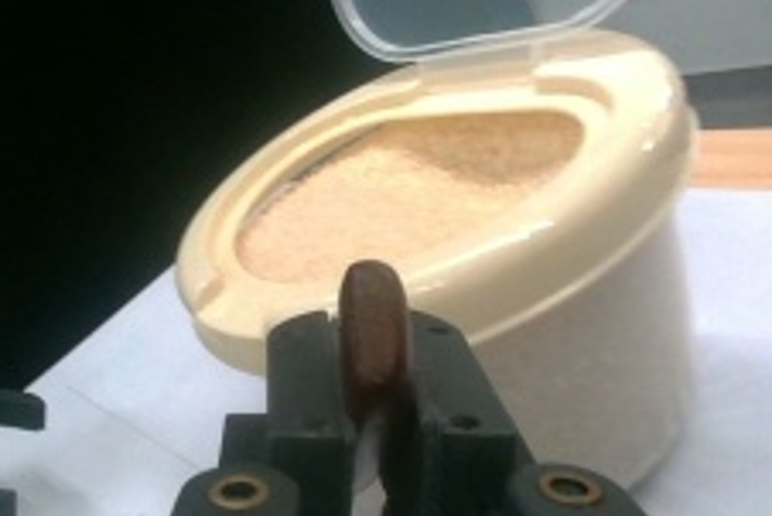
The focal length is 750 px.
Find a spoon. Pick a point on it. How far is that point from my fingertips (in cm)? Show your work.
Where the fingertips would meet: at (351, 373), depth ≈ 11.2 cm
Spoon: at (370, 329), depth ≈ 8.9 cm
Ahead = object depth - fingertip depth = 8.9 - 11.2 = -2.3 cm
Right of the fingertips ≈ 0.1 cm
Down from the fingertips ≈ -0.7 cm
Straight-line distance = √(ahead² + right² + down²) = √((-2.3)² + 0.1² + (-0.7)²) = 2.4 cm
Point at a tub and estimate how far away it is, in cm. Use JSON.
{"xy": [524, 261], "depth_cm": 21.2}
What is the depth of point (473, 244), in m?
0.219
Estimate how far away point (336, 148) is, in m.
0.354
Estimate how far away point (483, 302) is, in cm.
21.4
